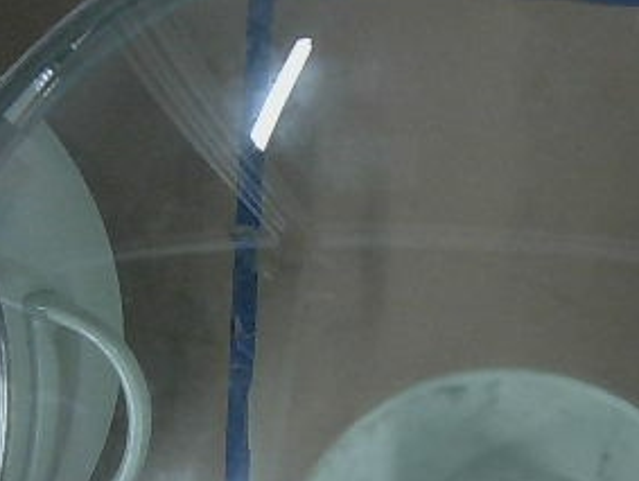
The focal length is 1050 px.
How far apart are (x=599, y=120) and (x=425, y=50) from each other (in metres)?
0.075

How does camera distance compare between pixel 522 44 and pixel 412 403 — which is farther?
pixel 522 44

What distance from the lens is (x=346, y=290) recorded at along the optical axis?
0.431 metres

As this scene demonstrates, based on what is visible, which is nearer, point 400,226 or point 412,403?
point 412,403

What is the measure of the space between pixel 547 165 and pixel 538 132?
14 mm

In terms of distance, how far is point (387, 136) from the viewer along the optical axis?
42.6 cm

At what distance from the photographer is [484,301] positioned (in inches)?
16.79

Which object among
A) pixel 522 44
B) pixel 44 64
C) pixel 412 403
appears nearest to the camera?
pixel 412 403

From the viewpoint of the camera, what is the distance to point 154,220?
399 mm

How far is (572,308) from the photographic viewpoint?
0.423 m

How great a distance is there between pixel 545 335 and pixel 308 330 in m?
0.098

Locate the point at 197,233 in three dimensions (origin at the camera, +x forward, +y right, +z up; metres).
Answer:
(0.426, -0.048, 0.002)

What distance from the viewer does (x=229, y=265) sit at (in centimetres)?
43.4

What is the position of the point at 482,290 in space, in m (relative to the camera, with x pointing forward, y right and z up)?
(0.426, 0.067, -0.020)

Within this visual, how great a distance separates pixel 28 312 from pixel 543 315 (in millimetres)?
214

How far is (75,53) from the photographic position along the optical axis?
192 mm

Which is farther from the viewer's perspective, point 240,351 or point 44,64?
point 240,351

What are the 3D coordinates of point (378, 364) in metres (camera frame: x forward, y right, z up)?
(0.432, 0.024, -0.051)

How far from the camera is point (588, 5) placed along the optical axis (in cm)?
41.3

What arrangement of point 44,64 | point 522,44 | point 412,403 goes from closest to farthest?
point 412,403 < point 44,64 < point 522,44

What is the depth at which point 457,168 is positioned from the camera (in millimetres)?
424

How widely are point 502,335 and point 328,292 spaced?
0.074 m
